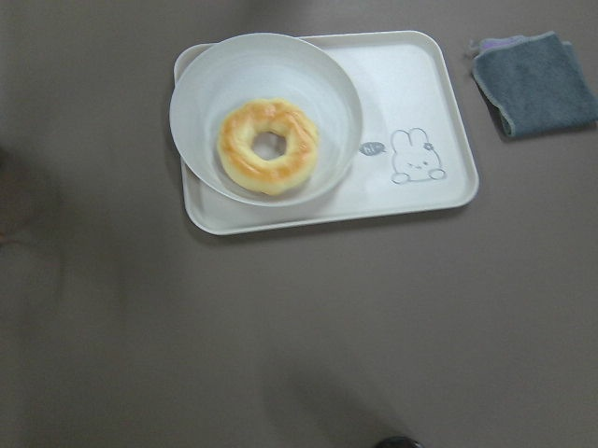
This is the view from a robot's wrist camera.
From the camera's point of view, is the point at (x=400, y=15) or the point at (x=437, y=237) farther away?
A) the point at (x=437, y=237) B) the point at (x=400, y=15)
B) the point at (x=400, y=15)

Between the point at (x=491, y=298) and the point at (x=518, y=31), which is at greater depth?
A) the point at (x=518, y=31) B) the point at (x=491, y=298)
A) the point at (x=518, y=31)

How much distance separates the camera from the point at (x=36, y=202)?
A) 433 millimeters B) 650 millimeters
A) 433 millimeters

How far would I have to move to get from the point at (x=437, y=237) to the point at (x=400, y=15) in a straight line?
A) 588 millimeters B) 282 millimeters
B) 282 millimeters

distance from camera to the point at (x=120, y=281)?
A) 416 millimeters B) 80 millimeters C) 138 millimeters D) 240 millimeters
A) 416 millimeters

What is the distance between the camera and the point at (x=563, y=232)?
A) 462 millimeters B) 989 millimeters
A) 462 millimeters

